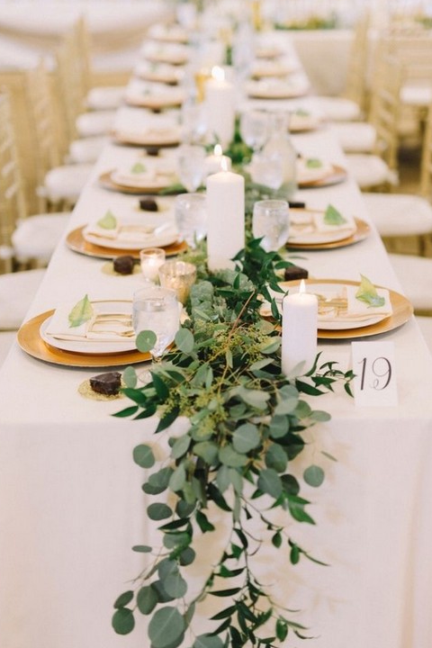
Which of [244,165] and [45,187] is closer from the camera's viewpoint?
[244,165]

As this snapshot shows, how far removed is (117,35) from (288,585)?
25.4ft

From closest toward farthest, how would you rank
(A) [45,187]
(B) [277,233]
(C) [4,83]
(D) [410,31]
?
(B) [277,233] < (A) [45,187] < (D) [410,31] < (C) [4,83]

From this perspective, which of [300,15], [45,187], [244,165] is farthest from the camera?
[300,15]

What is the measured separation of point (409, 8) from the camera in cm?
689

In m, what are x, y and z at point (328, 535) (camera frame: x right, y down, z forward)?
(0.18, 0.33, 1.44)

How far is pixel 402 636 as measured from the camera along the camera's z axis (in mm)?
1470

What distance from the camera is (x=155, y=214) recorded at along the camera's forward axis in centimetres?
234

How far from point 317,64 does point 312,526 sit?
5055mm

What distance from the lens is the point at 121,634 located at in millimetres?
1358

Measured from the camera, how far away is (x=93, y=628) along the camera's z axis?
1.48 meters

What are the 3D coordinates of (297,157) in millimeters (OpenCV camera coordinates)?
(246, -504, 2774)

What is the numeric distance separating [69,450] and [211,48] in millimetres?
3056

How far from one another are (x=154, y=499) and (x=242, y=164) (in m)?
1.37

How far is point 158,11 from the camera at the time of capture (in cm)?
841

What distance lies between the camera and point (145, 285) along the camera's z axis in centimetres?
188

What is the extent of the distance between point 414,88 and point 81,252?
4.03m

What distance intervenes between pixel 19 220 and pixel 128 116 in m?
0.65

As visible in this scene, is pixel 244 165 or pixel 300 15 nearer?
pixel 244 165

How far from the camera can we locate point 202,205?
1938 millimetres

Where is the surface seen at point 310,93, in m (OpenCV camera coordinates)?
(0.42, -1.04, 4.12)

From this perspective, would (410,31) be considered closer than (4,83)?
Yes

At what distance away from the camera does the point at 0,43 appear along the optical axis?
8387 mm
